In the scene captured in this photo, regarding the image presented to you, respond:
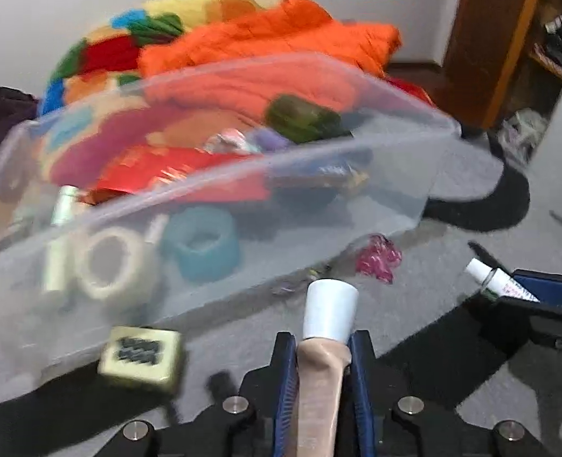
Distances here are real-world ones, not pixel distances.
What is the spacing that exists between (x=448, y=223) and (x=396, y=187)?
0.222ft

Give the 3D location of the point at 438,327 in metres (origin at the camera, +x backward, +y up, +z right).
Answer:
(-0.148, -0.050, 0.079)

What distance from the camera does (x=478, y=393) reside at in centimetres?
11.9

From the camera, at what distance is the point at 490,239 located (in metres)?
0.198

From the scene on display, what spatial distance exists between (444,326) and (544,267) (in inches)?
4.29

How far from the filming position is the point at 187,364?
0.462 feet

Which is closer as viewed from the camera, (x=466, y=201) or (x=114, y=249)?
(x=114, y=249)

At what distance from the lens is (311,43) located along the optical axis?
1.733 feet

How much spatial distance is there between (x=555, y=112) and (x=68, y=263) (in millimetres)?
1531

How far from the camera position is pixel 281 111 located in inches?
10.06

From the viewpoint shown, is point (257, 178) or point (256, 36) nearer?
point (257, 178)

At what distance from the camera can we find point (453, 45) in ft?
6.326

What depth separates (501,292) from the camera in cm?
12.9

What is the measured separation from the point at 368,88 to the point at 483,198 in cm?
12.7

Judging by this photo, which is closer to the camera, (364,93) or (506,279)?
(506,279)

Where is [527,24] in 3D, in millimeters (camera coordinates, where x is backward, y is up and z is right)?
(-865, 871, 940)

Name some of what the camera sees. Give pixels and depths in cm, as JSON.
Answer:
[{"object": "pale tape roll", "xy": [108, 264], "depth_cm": 11.8}, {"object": "beige tube", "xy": [308, 428], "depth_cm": 8.9}]

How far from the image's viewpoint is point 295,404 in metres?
0.096
